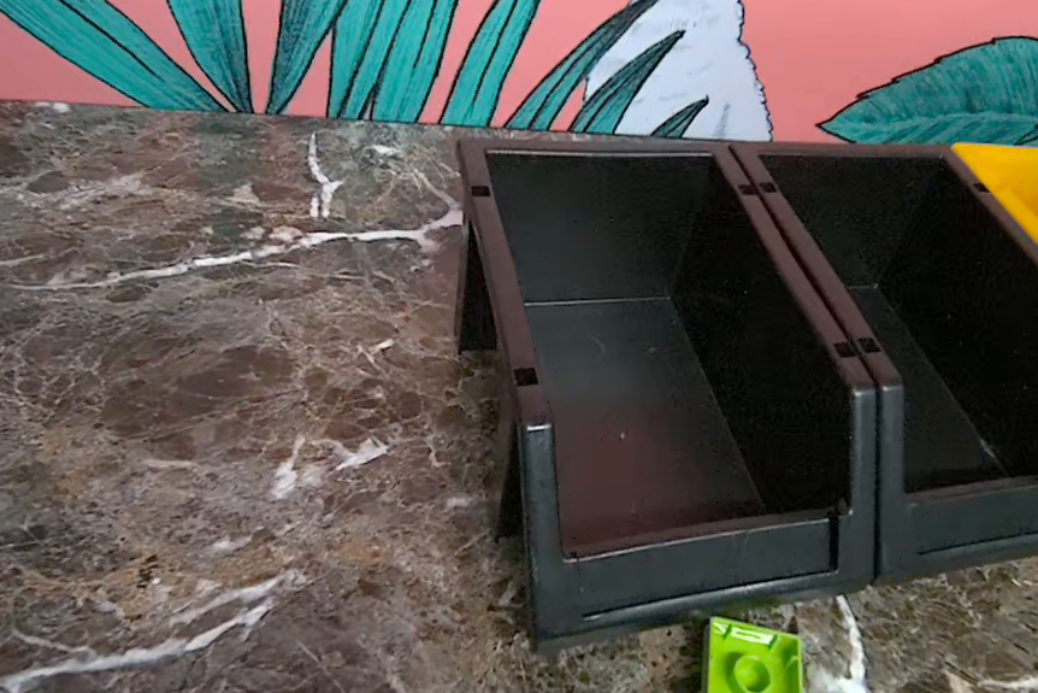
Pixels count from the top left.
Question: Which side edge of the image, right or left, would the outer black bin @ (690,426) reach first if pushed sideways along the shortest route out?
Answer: right

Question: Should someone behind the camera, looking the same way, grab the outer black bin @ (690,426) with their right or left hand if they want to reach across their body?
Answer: left

